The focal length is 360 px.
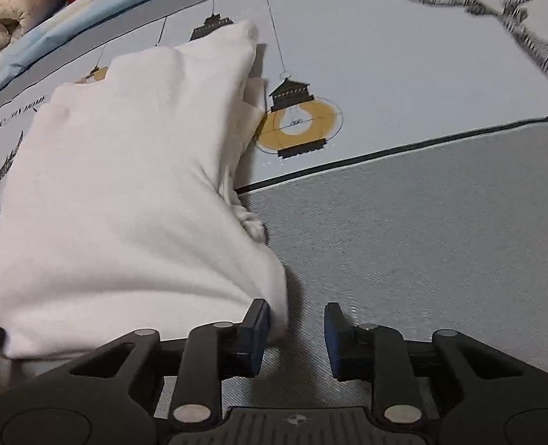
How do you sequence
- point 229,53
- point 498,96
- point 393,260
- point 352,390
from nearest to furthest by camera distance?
1. point 352,390
2. point 393,260
3. point 498,96
4. point 229,53

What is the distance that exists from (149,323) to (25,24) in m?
0.767

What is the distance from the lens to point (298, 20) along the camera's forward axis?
1.036 feet

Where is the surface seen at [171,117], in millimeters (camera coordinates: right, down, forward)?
(-69, -70, 225)

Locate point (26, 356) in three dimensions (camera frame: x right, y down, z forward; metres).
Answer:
(-0.187, 0.098, 0.208)

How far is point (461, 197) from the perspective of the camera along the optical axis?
0.190m

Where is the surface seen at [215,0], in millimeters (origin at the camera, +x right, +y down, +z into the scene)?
(-79, -282, 390)

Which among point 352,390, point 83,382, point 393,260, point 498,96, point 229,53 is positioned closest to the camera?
point 83,382

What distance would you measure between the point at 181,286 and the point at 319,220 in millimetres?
89

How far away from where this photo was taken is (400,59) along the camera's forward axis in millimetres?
254

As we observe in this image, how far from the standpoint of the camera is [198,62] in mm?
253

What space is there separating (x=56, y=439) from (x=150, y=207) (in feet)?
0.493

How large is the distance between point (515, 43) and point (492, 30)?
0.026 m

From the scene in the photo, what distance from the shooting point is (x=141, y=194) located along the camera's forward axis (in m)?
0.192

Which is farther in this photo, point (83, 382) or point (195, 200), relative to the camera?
point (195, 200)

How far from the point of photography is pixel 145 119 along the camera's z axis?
0.765 feet

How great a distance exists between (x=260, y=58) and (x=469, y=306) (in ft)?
0.860

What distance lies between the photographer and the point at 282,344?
0.182m

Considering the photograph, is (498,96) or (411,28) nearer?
(498,96)

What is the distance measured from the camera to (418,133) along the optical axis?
0.717 feet

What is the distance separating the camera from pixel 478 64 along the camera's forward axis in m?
0.233

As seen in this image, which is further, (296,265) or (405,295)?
(296,265)

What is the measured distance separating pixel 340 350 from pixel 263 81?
0.237 metres
